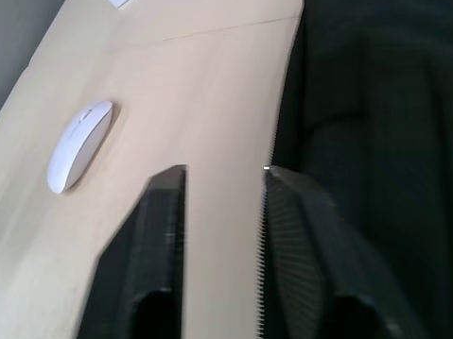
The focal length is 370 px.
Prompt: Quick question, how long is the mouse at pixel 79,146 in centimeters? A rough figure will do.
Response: Measured end to end, the mouse at pixel 79,146 is approximately 11cm.

